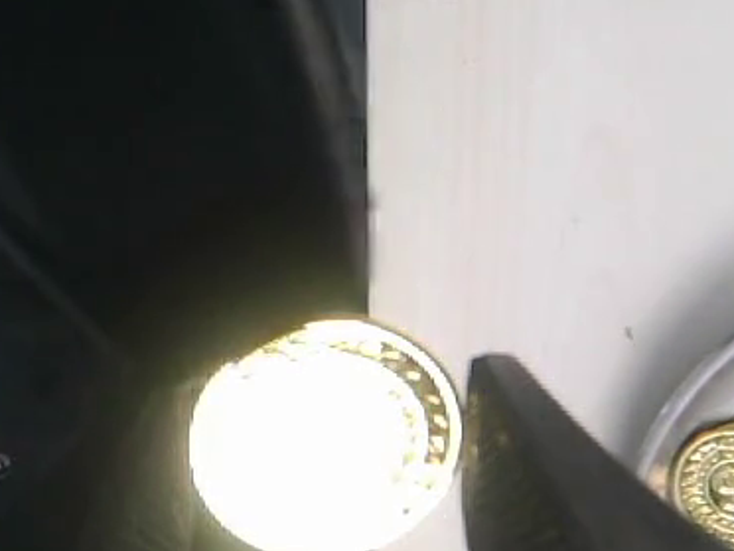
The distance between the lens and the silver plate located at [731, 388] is 307 mm.
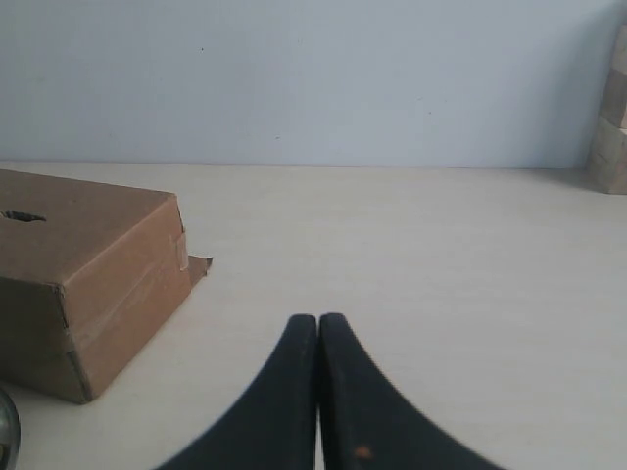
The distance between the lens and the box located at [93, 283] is 317 mm.
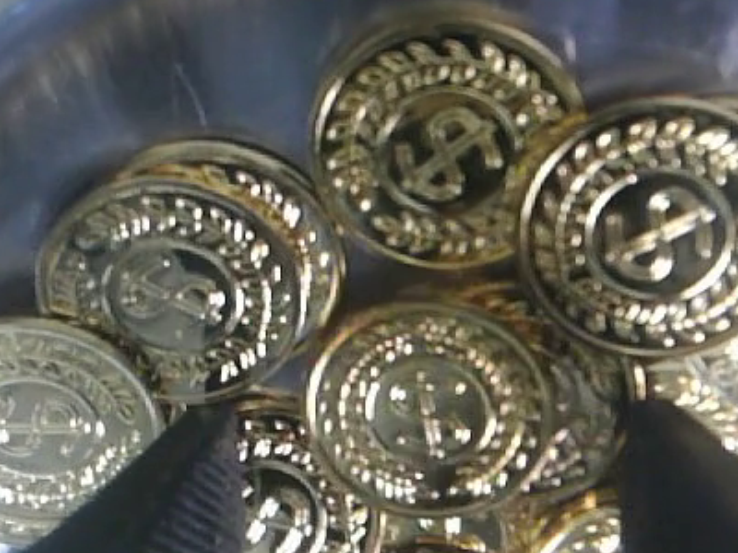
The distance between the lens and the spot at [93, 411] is 127 mm.
